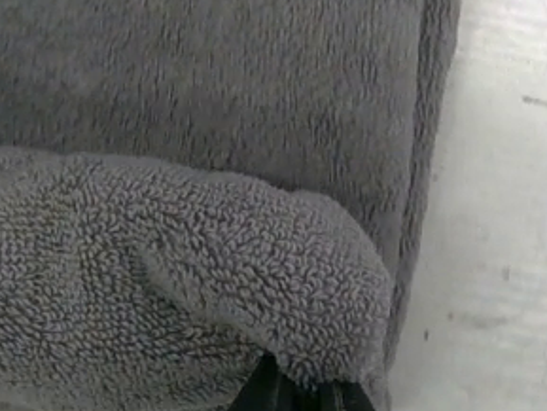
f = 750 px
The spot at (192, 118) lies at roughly 7.2 inches from the camera.
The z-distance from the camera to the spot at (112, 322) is 5.8 inches.
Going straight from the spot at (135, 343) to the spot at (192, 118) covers 2.4 inches.
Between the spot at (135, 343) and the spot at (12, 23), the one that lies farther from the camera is the spot at (12, 23).
